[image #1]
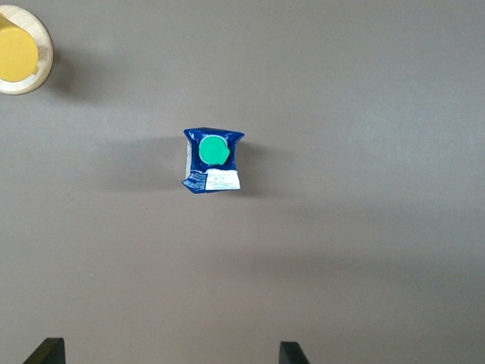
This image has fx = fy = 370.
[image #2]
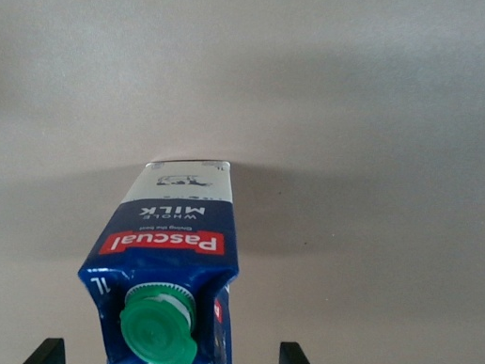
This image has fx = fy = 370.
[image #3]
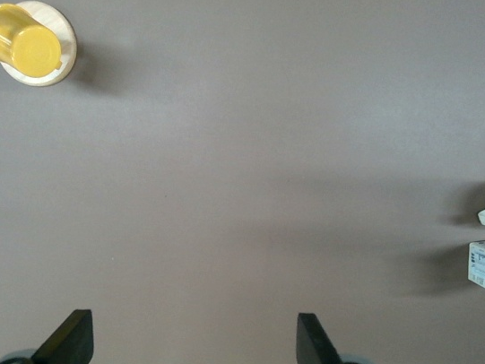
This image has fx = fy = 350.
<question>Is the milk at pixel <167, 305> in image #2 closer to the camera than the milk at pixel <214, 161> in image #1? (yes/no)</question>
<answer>yes</answer>
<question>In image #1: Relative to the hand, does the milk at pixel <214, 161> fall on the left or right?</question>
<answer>right</answer>
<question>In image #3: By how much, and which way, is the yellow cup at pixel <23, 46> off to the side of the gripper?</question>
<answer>231 mm to the left</answer>
